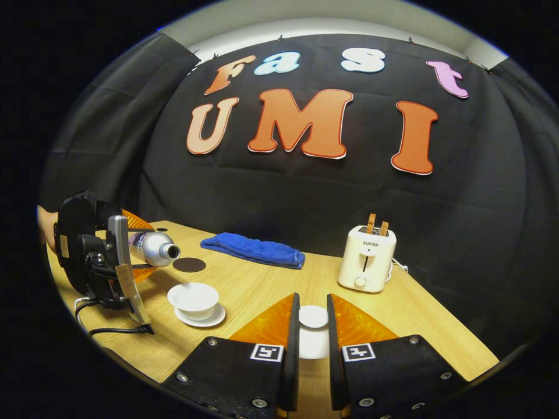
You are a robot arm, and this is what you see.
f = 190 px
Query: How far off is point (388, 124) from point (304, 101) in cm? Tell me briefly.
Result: The real-world distance between point (304, 101) and point (388, 124) is approximately 30.4 centimeters.
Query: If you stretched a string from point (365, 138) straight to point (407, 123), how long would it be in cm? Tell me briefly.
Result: Taking depth into account, point (365, 138) and point (407, 123) are 15.6 centimeters apart.
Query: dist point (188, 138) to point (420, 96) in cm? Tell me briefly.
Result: The distance separating point (188, 138) and point (420, 96) is roughly 100.4 centimeters.
